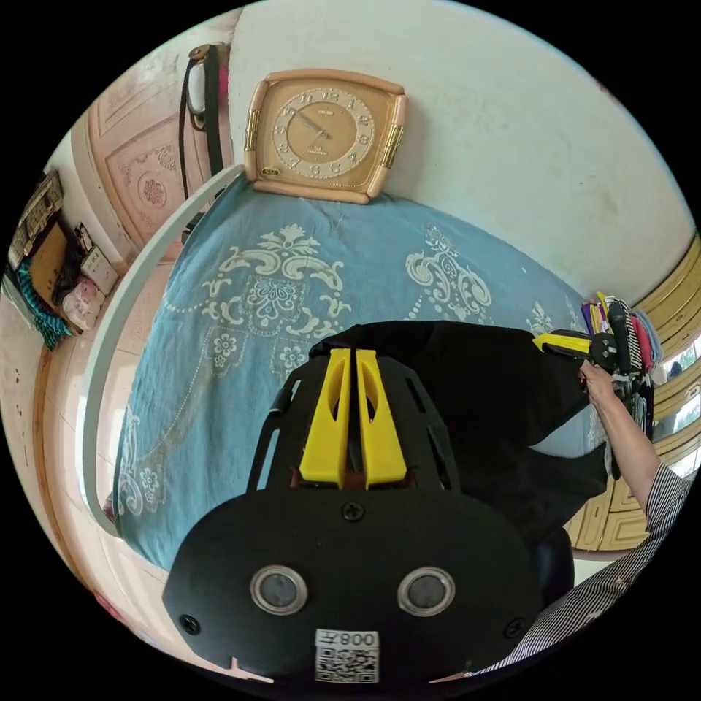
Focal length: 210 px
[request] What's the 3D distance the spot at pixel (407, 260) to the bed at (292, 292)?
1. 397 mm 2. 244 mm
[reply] 2
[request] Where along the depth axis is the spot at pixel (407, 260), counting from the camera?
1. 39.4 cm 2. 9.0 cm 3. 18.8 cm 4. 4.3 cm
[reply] 1
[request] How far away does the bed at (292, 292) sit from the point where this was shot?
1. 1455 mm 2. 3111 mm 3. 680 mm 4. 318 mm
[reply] 4
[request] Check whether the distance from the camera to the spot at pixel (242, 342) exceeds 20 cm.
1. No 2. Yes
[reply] 2
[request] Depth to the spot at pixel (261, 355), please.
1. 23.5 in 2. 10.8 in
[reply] 2
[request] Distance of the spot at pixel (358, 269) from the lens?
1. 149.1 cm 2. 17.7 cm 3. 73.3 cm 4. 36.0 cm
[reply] 4
